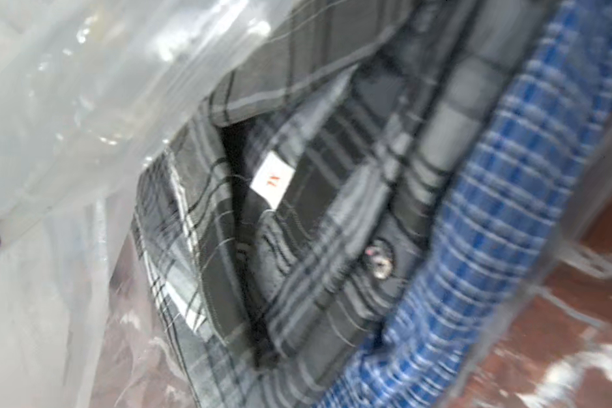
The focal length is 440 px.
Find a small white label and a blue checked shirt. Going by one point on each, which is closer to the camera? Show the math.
Small white label: pixel (275, 173), depth ≈ 18.4 cm
Blue checked shirt: pixel (605, 37), depth ≈ 11.6 cm
Depths: 11.6 < 18.4
Closer to the camera: blue checked shirt
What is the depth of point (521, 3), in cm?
11.2
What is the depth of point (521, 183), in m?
0.12
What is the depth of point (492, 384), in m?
0.16
